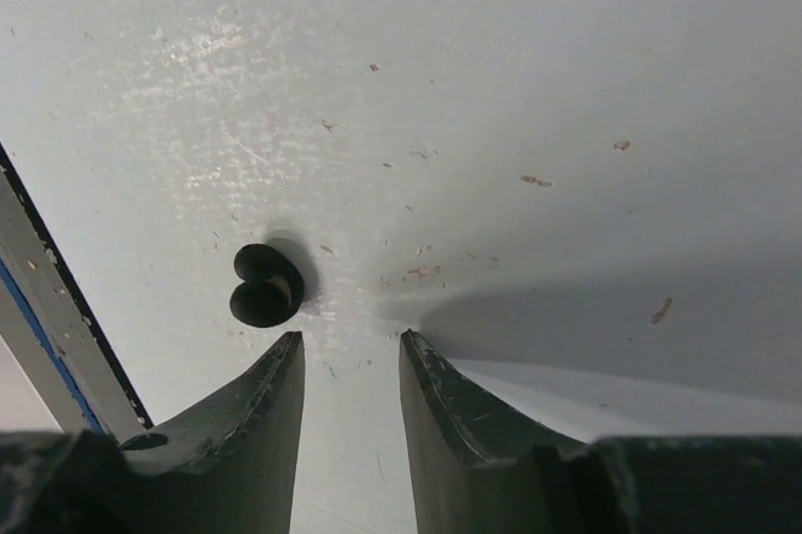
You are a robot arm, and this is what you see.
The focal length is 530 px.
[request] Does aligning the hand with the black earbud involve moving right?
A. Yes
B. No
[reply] B
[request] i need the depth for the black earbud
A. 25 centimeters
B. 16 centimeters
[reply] B
